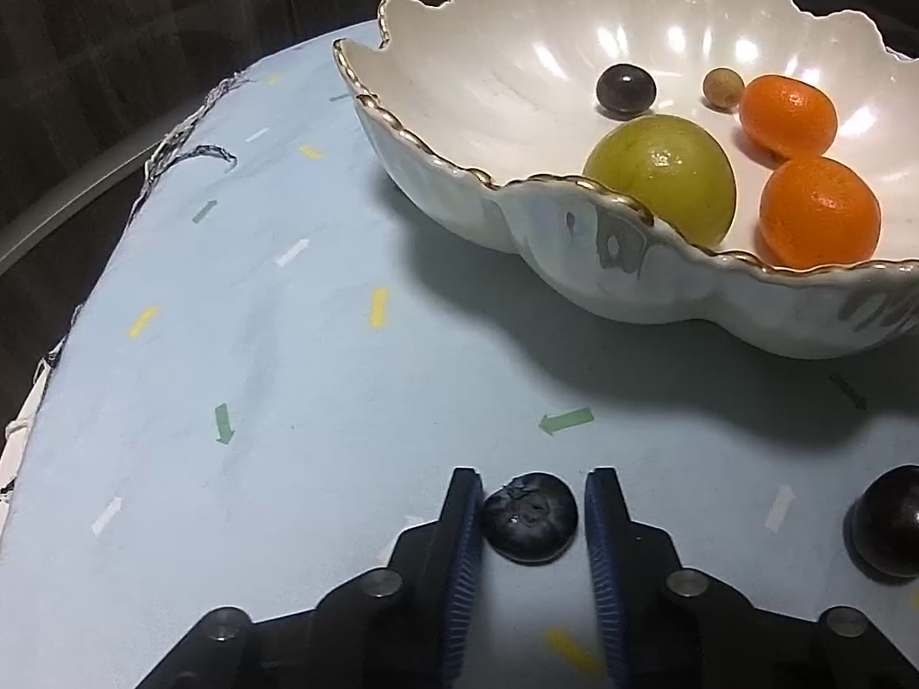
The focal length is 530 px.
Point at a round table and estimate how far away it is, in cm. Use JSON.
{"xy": [281, 350], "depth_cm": 15.5}
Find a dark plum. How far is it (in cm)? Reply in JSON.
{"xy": [902, 520], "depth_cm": 9.9}
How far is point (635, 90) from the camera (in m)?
0.219
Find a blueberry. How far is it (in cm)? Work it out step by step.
Location: (531, 516)
Edge pixels: (492, 548), (572, 493)
Size in the image = √((572 - 492)² + (548 - 493)²) = 97 px
Physical size ≈ 2.2 cm
Distance = focal length · physical size / size in the image = 530 · 2.2 / 97 = 12.0 cm
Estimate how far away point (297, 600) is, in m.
0.109
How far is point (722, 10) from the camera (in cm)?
24.8
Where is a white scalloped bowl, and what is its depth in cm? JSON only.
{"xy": [841, 316], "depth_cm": 9.3}
